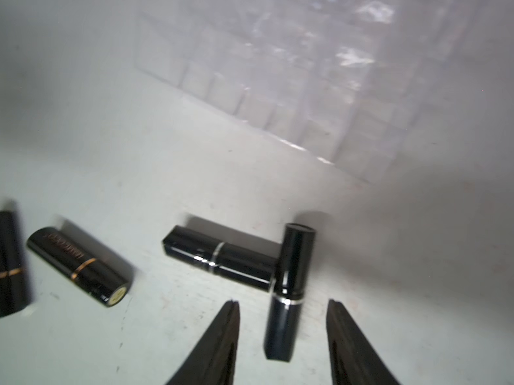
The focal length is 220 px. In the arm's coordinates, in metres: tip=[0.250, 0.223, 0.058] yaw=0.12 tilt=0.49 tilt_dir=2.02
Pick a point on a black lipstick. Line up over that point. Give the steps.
Black lipstick: pixel (295, 255)
Going straight down, the gripper lands at: (290, 280)
Error right in the image ≈ 0.002 m
Error up in the image ≈ 0.014 m
Image right, in the arm's axes = (cos(yaw), sin(yaw)) = (cos(0.12), sin(0.12)) = (0.993, 0.120)
Image up, in the arm's axes = (-sin(yaw), cos(yaw)) = (-0.120, 0.993)
Move = error right · image right + error up · image up = 0.002 · (0.993, 0.120) + 0.014 · (-0.120, 0.993) = (0.000, 0.014) m
Target = tip + move = (0.250, 0.223) + (0.000, 0.014) = (0.250, 0.237) m
Length of the move = √(0.000² + 0.014²) = 0.014 m
Lined up before the move (within 0.02 m)? 0.014 < 0.02, so yes
